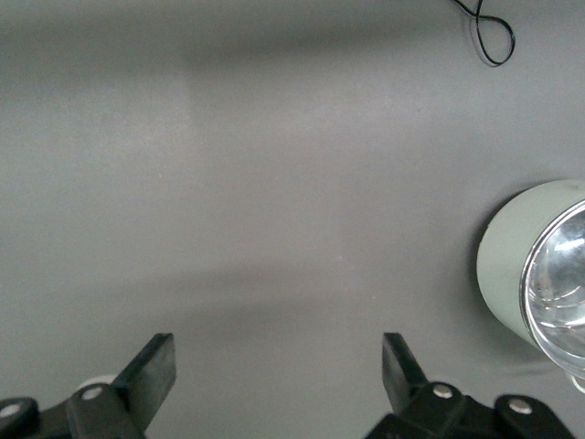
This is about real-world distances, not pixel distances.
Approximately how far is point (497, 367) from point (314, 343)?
307 mm

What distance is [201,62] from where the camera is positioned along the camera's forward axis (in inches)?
20.34

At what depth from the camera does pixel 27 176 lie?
0.550 m

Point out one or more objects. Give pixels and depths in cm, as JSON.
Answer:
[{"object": "pale-green pot", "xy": [512, 274], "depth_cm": 44.2}]

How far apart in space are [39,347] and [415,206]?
666 mm

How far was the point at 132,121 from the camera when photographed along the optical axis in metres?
0.533

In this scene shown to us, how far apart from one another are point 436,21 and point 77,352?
30.41 inches

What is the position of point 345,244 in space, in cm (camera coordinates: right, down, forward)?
(7.8, 3.7, 55.6)

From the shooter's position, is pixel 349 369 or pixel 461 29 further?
pixel 349 369

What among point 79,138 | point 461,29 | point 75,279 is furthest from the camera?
point 75,279

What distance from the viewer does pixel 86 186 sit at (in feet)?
1.806

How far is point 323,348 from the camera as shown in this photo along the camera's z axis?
0.586 meters

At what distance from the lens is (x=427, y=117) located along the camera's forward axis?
52.1cm

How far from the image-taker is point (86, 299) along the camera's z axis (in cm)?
58.1

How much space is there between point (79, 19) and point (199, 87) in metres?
0.199

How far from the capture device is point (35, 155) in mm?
544

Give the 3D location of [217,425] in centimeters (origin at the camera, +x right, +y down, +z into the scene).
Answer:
(-13.6, 35.9, 61.4)
